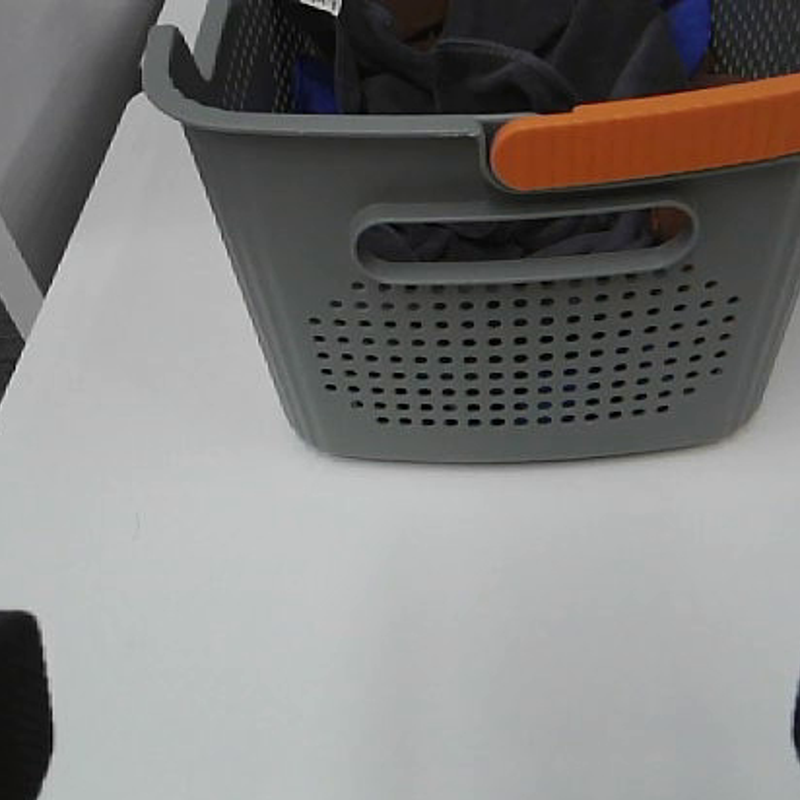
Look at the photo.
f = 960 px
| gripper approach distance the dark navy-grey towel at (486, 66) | 39.7 centimeters |
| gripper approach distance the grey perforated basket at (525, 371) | 27.5 centimeters |
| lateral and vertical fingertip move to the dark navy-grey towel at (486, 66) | Right: 3.6 centimeters, then up: 6.9 centimeters |
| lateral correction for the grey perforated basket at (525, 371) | Right |
